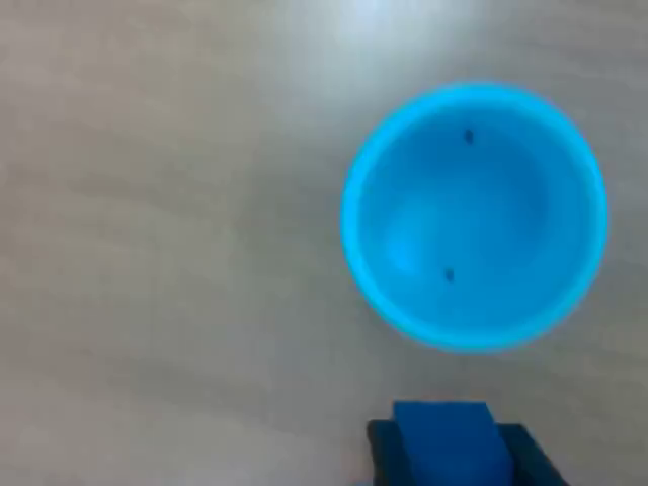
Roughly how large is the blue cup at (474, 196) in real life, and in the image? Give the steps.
Real size ≈ 10.2 cm
Opposite edges: (474, 85), (474, 351)
Size in the image = 351 - 85 = 266 px
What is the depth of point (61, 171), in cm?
34.2
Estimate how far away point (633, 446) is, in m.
0.314
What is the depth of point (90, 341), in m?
0.354
